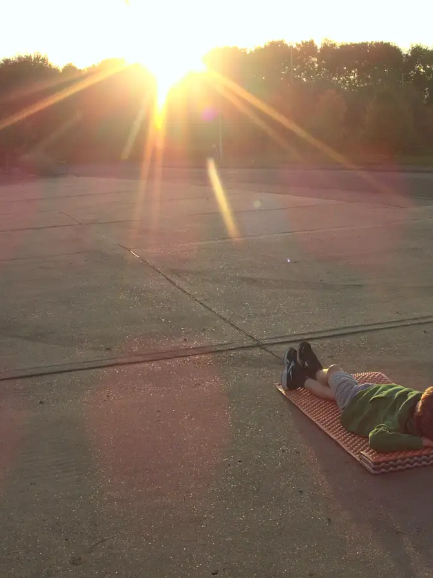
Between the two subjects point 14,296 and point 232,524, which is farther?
point 14,296

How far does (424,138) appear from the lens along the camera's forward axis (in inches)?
2183

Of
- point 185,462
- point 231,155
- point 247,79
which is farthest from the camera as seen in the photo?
point 247,79

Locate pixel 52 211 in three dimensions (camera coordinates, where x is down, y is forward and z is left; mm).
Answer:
(-1484, 16929, 3106)

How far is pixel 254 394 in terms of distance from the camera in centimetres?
554

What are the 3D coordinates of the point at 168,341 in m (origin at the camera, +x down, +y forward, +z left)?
(0.40, 6.94, 0.37)

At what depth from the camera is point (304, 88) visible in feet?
221

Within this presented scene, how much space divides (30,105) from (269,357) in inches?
1971

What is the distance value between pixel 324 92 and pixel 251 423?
64248mm

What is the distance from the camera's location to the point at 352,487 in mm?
4064

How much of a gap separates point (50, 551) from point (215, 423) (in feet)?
5.13

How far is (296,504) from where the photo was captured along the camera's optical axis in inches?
155

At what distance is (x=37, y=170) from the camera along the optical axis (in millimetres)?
36895

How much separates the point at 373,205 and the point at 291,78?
5560 centimetres

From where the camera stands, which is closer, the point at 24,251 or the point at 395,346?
the point at 395,346

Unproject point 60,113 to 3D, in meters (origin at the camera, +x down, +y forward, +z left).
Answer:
(-10.75, 54.31, 9.52)

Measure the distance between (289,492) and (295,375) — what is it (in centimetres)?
142

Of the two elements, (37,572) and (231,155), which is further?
(231,155)

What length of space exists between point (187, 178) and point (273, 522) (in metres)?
24.5

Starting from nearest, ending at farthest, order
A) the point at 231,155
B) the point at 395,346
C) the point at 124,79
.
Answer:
the point at 395,346 → the point at 231,155 → the point at 124,79

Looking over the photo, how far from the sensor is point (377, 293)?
8358mm

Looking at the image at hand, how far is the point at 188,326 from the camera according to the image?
7362mm

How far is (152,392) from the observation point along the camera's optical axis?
5.69 m
